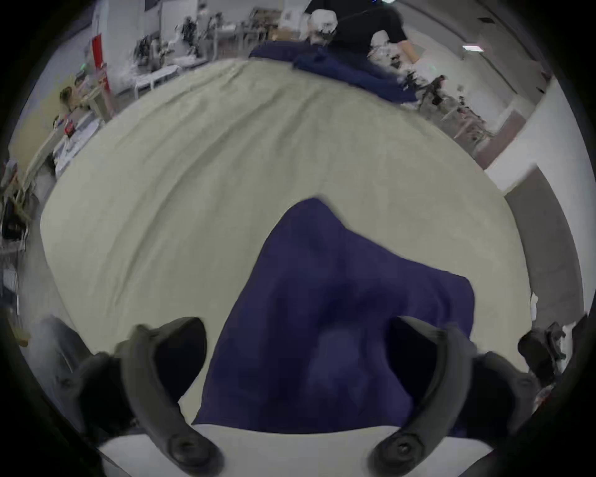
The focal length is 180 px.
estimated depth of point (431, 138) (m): 0.502
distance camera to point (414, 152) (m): 0.378
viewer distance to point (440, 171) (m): 0.369
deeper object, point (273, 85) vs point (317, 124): point (273, 85)
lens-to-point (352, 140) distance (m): 0.336
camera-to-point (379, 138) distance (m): 0.365
